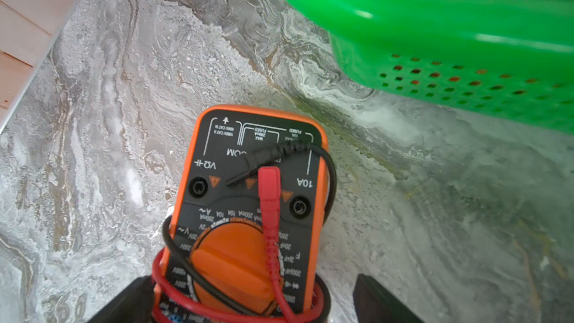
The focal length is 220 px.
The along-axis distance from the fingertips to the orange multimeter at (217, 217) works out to 0.9 inches.
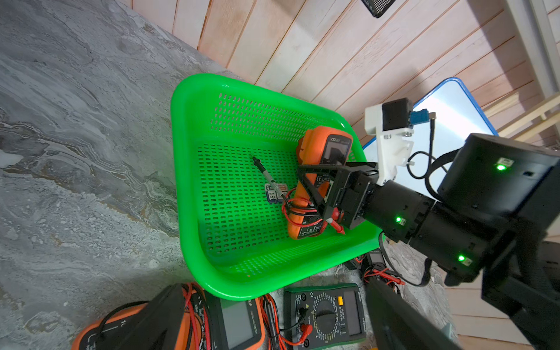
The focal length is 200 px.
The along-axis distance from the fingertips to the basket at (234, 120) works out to 10.5 inches.
